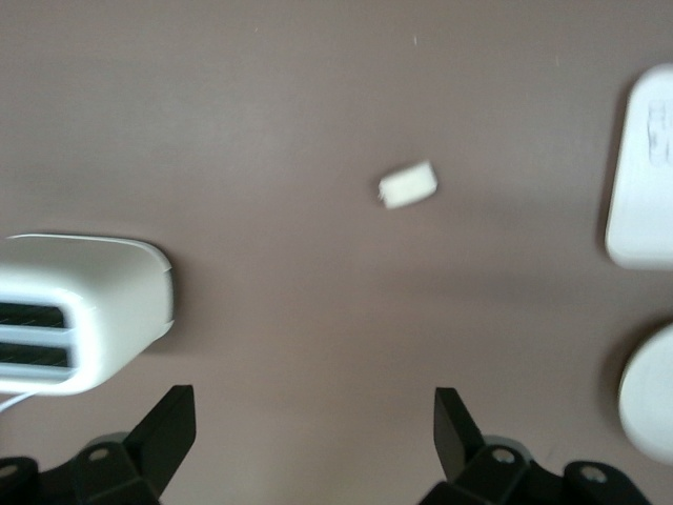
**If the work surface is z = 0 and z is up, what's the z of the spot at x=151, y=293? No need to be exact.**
0.06 metres.

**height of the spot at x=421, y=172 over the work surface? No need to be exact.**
0.03 metres.

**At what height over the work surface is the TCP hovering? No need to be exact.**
0.36 metres.

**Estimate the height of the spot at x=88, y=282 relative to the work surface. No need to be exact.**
0.14 metres.

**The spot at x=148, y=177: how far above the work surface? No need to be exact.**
0.00 metres.

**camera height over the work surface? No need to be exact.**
0.50 metres.

